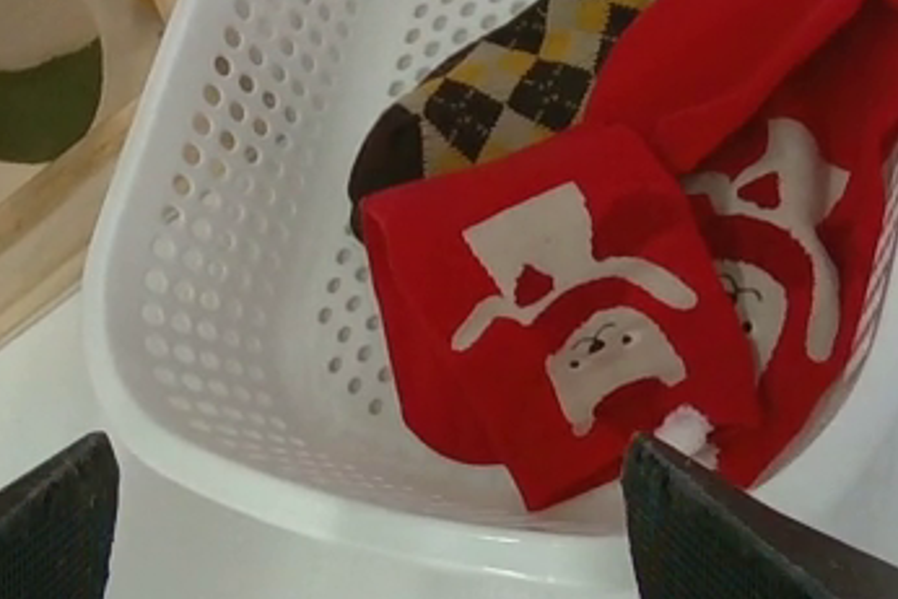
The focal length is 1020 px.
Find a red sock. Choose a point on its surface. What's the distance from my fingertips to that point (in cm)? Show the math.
Where the fingertips would meet: at (366, 463), depth ~ 14.9 cm
Red sock: at (559, 317), depth ~ 28.5 cm
Ahead = object depth - fingertip depth = 28.5 - 14.9 = 13.6 cm
Right of the fingertips ~ 5.2 cm
Down from the fingertips ~ -2.2 cm
Distance = sqrt(ahead**2 + right**2 + down**2) = sqrt(13.6**2 + 5.2**2 + (-2.2)**2) = 14.7 cm
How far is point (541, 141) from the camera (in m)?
0.311
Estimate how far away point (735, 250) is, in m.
0.290
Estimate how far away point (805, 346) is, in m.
0.281
